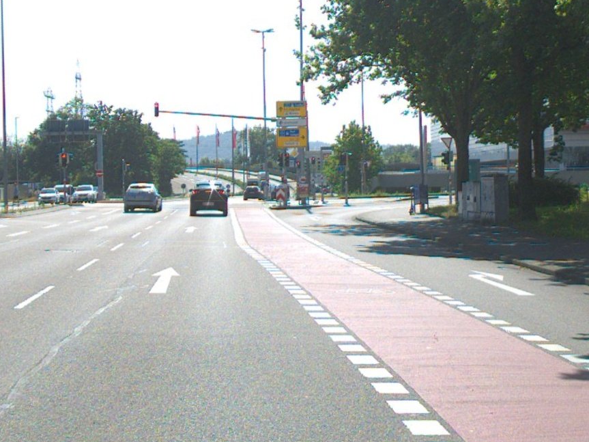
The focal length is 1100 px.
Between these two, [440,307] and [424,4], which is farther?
[424,4]

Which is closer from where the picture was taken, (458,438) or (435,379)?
(458,438)

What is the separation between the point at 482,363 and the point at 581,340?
1916 mm

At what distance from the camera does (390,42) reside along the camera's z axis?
33131 millimetres

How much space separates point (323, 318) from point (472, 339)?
219 centimetres

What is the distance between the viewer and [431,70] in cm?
3967

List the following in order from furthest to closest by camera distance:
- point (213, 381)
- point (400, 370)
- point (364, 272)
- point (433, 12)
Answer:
point (433, 12), point (364, 272), point (400, 370), point (213, 381)

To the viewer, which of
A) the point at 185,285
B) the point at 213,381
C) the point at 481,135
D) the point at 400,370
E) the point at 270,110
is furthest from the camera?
the point at 270,110

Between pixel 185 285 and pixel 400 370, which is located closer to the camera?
pixel 400 370

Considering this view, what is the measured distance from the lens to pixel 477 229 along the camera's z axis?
34.6 metres

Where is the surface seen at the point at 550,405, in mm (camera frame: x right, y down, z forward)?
(1809, 1243, 7813)

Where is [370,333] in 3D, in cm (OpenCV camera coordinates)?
(80, 112, 1167)

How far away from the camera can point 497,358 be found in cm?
995

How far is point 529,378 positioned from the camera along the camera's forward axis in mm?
8972

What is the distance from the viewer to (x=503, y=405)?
25.8ft

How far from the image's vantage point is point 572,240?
91.3 feet

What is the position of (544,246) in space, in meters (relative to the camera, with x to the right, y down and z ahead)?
(5.86, 0.56, 25.70)

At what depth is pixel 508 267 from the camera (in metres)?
21.4

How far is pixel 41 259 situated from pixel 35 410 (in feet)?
49.9

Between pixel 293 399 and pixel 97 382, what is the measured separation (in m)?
1.57

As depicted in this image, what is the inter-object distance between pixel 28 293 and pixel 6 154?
36.5 meters

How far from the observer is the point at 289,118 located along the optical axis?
69802mm

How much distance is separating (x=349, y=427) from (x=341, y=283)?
1050 cm
